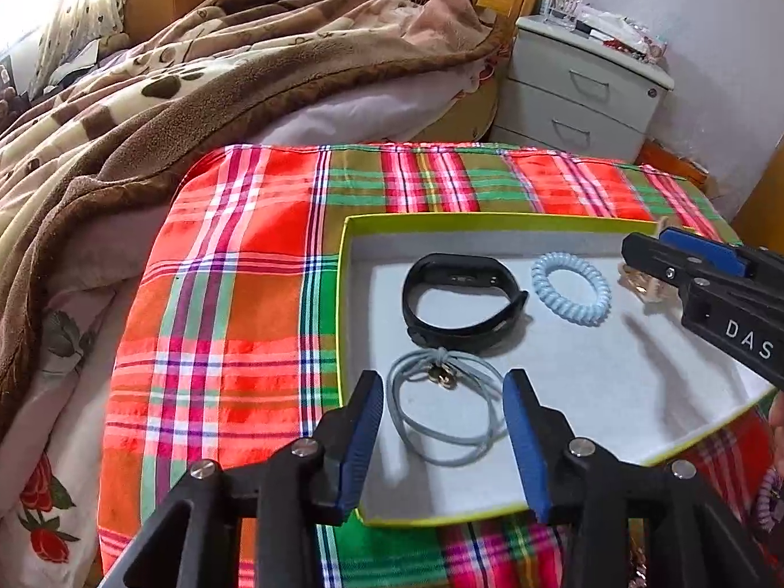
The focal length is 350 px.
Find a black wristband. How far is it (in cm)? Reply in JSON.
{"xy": [447, 270], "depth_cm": 19.0}
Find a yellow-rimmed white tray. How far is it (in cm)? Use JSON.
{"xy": [636, 384], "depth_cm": 17.7}
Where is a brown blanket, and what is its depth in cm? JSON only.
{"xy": [364, 36], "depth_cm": 45.5}
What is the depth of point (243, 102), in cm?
32.6
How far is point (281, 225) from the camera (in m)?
0.20
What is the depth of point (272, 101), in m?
0.34
